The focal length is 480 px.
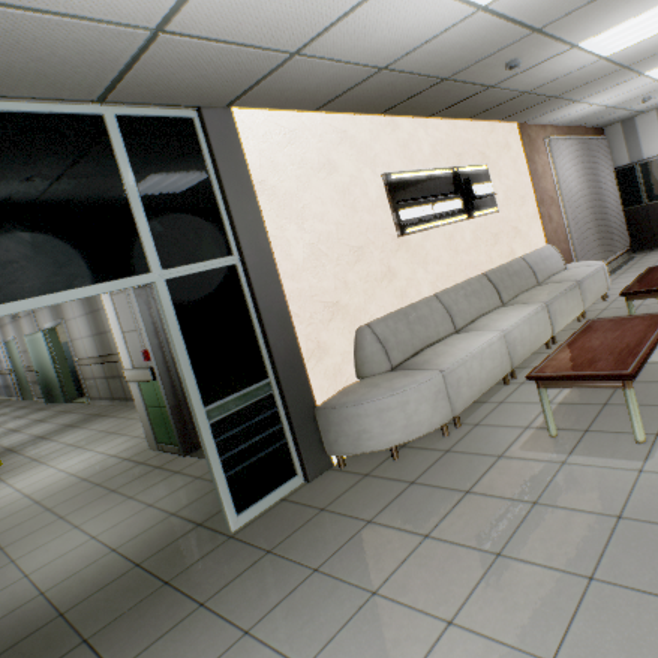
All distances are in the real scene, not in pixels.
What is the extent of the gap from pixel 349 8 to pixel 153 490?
483 centimetres

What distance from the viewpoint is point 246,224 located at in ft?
13.5

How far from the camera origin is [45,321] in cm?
1367

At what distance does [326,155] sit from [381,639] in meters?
4.05

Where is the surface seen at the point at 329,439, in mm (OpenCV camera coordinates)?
(27, 949, 4351)

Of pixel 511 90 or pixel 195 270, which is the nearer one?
pixel 195 270

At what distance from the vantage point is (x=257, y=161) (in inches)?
168

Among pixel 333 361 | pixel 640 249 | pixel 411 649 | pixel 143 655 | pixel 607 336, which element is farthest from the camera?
pixel 640 249

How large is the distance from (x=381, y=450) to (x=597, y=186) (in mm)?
8802

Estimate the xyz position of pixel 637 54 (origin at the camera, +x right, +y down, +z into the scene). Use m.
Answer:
(3.85, -3.42, 5.27)

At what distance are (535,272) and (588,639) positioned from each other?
5895 millimetres

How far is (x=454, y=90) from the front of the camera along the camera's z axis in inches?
198

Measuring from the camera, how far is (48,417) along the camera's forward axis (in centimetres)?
1254

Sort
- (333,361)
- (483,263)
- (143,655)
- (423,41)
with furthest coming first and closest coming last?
(483,263) → (333,361) → (423,41) → (143,655)

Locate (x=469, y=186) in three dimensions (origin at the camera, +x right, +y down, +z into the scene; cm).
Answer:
(197, -199, 633)

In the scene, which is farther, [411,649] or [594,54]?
[594,54]

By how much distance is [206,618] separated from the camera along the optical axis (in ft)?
9.99

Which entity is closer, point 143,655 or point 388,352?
point 143,655

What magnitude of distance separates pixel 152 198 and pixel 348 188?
6.70 ft

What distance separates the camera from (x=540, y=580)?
2.39m

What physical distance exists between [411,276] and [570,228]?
16.5ft

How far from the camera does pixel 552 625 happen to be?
84.1 inches

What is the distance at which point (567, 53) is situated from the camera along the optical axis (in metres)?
4.61
